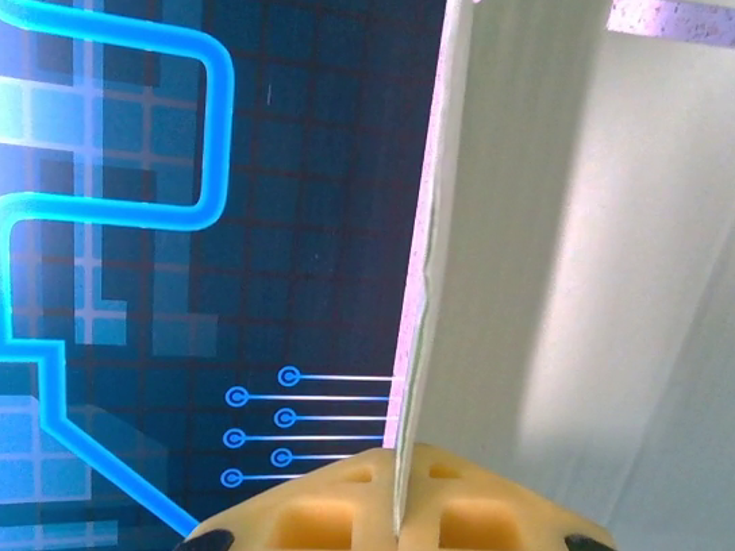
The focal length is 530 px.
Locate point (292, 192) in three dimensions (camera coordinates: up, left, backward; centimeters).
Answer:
(6.0, 5.4, -38.5)

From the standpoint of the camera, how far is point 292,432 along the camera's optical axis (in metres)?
0.43

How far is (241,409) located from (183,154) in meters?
0.20

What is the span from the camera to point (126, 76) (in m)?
0.35

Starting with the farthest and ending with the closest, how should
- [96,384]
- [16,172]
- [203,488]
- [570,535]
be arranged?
[203,488]
[96,384]
[16,172]
[570,535]

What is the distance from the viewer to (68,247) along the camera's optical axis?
365mm

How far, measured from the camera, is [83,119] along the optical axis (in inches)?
13.70

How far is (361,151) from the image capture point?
388mm

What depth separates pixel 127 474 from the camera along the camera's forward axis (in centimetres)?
41.4

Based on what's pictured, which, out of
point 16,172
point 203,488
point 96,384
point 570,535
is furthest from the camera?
point 203,488

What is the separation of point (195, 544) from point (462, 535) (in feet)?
0.12

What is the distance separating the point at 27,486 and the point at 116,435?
0.07 meters

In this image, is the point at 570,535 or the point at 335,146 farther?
the point at 335,146

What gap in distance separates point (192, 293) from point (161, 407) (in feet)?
0.31

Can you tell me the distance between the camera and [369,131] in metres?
0.39

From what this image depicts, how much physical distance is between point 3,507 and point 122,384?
13.0cm

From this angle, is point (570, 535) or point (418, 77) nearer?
point (570, 535)

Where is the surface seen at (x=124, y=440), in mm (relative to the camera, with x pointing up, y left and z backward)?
(-127, 185, -407)

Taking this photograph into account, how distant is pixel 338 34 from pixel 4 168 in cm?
23.5

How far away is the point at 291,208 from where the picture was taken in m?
0.39

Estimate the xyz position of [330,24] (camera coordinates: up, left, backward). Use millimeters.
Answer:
(171, 25, -362)

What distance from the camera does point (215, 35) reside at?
1.150 ft
